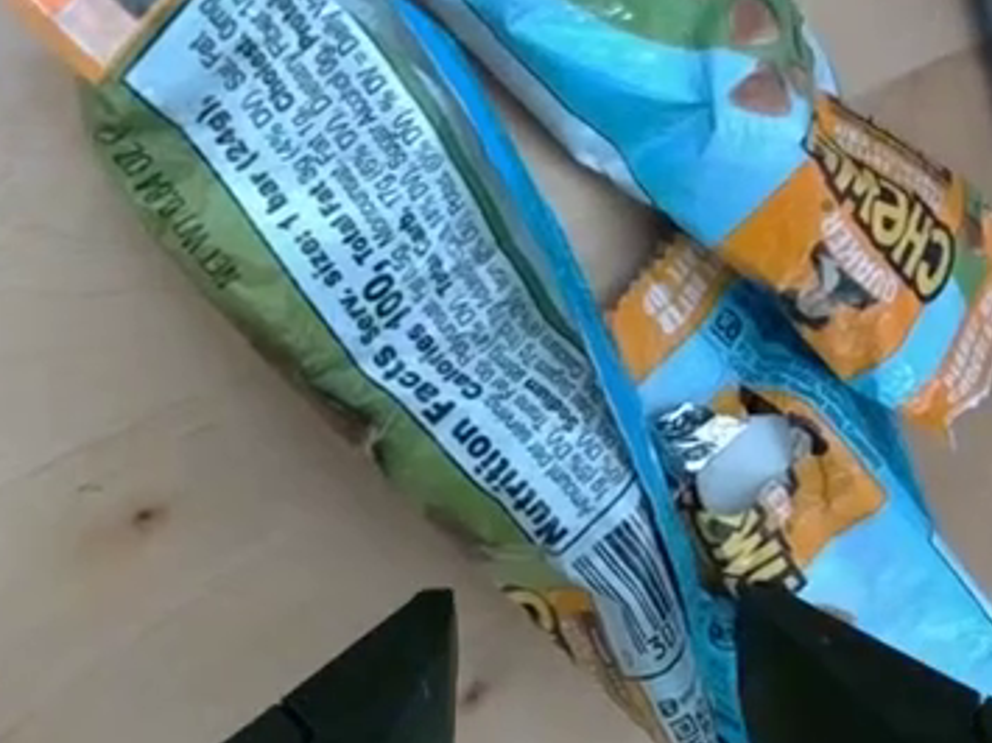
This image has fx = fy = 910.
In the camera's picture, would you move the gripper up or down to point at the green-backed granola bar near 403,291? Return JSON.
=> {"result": "up"}
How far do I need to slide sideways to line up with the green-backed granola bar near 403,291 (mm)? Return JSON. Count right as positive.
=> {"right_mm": -22}
